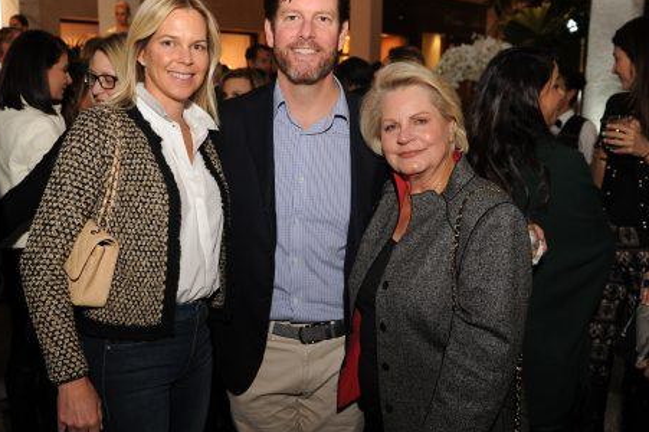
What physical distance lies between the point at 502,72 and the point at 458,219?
0.83 metres

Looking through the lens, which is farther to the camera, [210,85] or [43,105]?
[43,105]

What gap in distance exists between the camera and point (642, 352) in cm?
211

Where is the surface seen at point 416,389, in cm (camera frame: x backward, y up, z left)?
(-172, -48, -25)

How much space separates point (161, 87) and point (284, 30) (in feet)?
1.45

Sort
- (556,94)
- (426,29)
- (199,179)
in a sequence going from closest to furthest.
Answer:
(199,179) < (556,94) < (426,29)

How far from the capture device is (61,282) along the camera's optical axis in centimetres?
157

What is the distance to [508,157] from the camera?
2.14 metres

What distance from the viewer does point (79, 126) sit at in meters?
1.60

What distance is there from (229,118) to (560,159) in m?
1.13

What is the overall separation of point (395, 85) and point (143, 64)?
0.75m

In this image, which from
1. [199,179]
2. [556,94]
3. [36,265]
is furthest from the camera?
[556,94]

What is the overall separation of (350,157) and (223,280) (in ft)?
1.90

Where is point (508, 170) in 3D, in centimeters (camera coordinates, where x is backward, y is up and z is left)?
(-212, 15, -62)

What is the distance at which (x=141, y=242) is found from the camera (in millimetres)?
1661

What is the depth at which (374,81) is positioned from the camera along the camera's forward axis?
1.86 meters

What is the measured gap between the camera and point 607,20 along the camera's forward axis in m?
4.97

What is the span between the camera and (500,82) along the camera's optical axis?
2198mm

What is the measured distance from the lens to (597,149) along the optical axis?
10.1ft

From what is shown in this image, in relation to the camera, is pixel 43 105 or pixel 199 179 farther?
pixel 43 105

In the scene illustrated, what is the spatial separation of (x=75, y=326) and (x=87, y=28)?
11.1 metres

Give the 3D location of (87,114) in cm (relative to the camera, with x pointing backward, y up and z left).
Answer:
(-164, 27, 64)

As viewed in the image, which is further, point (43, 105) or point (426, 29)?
point (426, 29)
